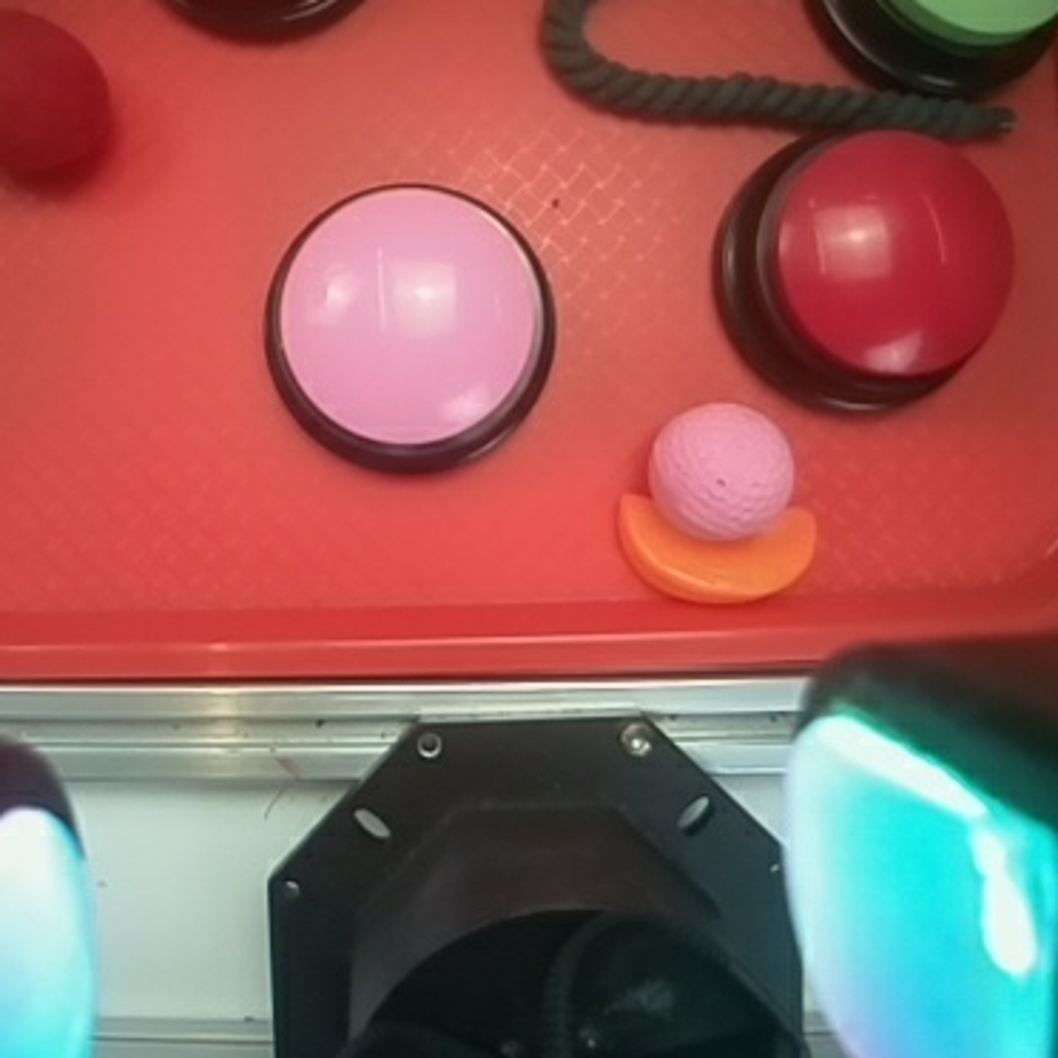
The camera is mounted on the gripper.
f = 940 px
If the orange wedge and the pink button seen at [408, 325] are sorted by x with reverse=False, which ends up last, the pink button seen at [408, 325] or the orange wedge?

the orange wedge

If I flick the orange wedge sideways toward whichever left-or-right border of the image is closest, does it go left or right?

right

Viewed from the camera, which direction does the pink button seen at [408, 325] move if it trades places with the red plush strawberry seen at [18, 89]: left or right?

left

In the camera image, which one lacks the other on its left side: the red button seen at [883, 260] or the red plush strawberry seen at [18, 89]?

the red plush strawberry

